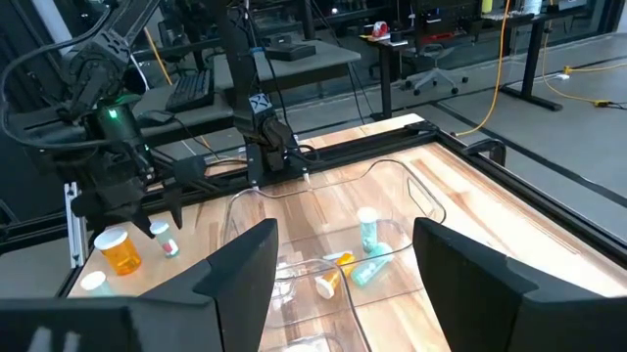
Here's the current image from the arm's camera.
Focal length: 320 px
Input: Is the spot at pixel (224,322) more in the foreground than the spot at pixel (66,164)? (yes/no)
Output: Yes
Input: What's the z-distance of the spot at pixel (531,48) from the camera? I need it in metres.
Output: 2.89 meters or so.
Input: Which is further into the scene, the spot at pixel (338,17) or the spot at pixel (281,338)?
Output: The spot at pixel (338,17) is the more distant one.
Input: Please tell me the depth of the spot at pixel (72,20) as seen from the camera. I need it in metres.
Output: Somewhere near 2.84 meters.
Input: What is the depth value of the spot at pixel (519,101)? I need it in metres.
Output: Approximately 3.08 meters.
